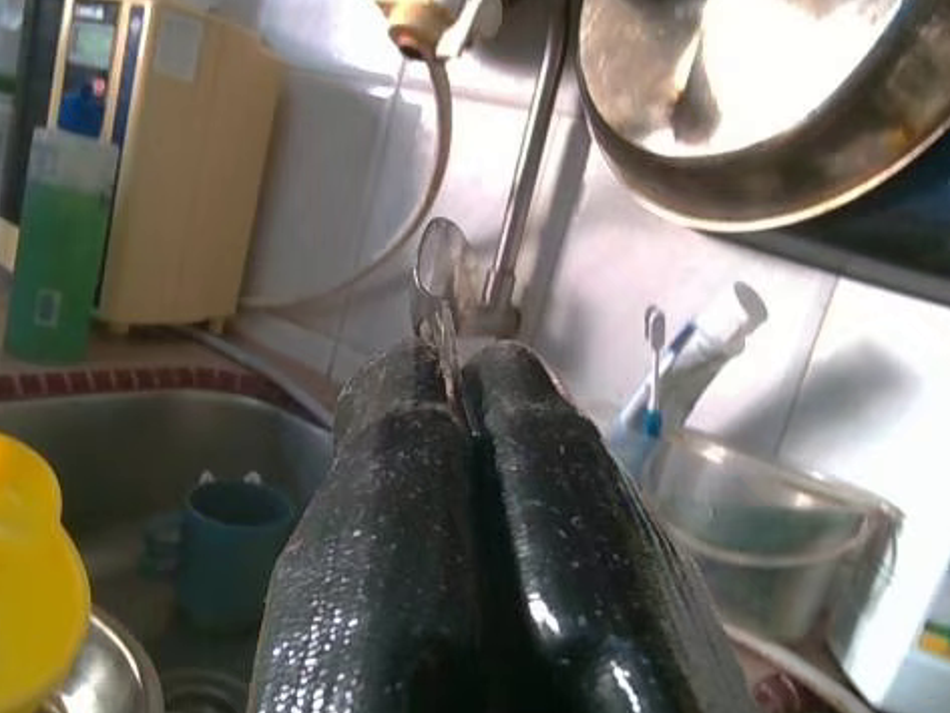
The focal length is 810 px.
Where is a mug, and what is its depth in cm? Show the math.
Pixel: (217, 547)
Edge pixels: (187, 615), (238, 480)
Size in pixels = sqrt((238 - 187)**2 + (615 - 480)**2) = 144 px
Physical size ~ 10.7 cm
Depth = focal length * physical size / size in pixels = 810 * 10.7 / 144 = 60.2 cm
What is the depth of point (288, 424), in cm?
67.9
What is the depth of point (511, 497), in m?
0.067
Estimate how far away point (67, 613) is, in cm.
24.2
